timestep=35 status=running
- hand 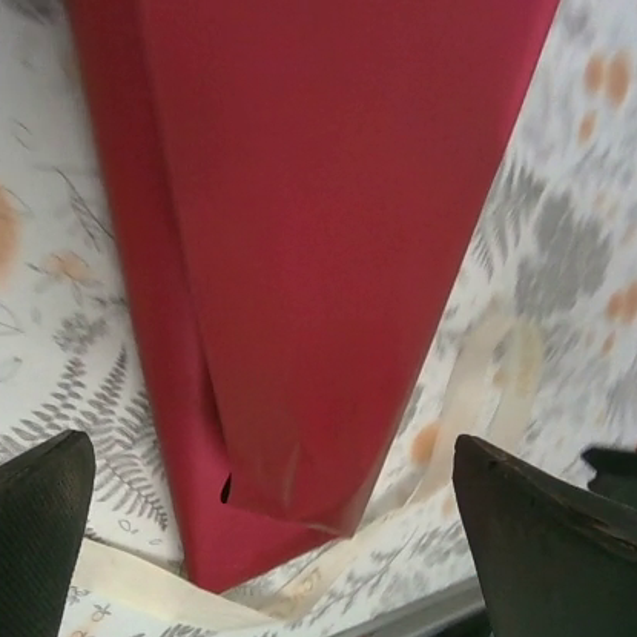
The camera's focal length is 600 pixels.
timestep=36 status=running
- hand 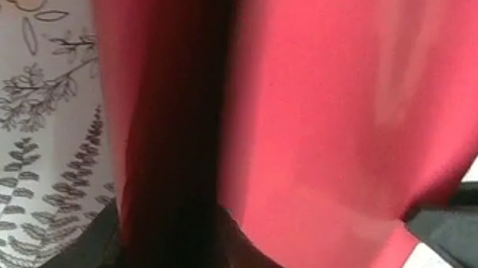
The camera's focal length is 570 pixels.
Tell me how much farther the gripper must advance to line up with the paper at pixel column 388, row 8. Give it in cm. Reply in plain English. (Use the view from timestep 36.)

That'd be 6.6 cm.

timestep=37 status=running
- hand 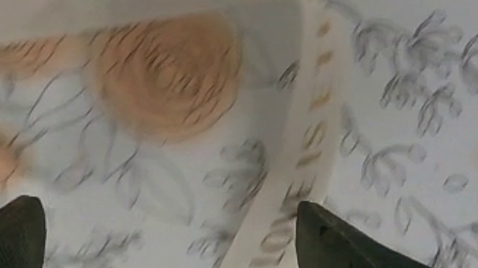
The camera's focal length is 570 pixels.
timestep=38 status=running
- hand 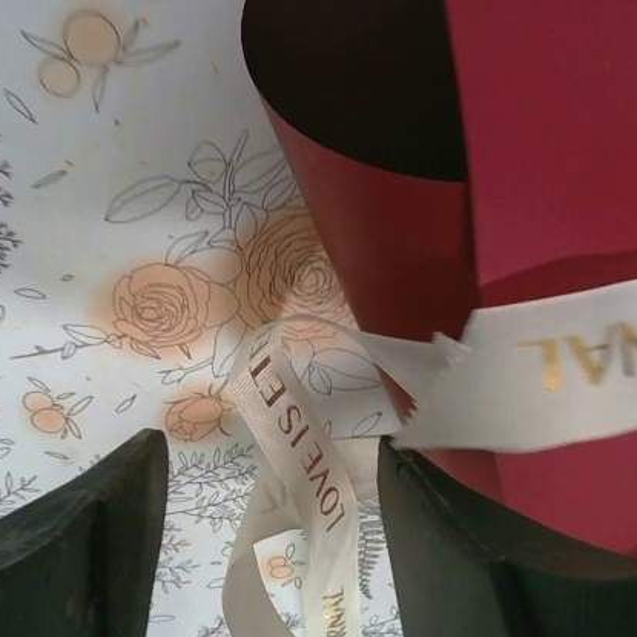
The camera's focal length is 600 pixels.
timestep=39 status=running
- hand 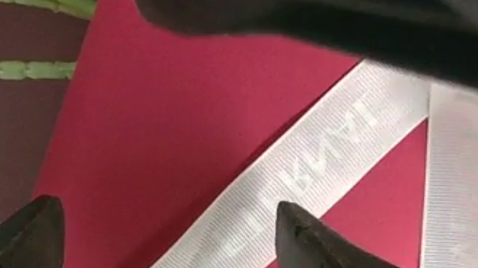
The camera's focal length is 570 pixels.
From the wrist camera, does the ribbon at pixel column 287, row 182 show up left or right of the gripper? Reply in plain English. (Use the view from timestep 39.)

Should be right.

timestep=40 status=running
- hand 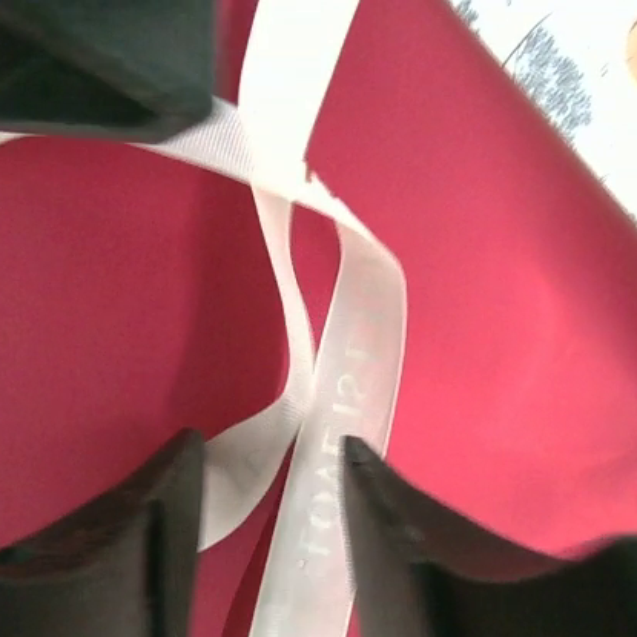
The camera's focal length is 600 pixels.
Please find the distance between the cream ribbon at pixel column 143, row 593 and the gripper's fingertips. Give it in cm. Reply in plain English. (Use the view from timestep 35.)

Around 20.1 cm, I'd say.

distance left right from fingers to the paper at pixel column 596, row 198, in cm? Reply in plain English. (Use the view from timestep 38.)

It comes to 4.8 cm to the right.

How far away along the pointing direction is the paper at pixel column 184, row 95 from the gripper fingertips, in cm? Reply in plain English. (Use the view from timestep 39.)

3.0 cm ahead.

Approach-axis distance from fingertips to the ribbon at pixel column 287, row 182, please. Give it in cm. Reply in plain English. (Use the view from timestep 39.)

1.3 cm or so.

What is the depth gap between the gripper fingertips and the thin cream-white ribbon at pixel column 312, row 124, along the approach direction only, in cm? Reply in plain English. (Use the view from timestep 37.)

Approx. 2.2 cm.

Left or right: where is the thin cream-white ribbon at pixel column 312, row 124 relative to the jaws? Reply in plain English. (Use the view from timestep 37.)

I'm going with right.

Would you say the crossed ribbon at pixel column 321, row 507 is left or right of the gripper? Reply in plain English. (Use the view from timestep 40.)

The crossed ribbon at pixel column 321, row 507? right.

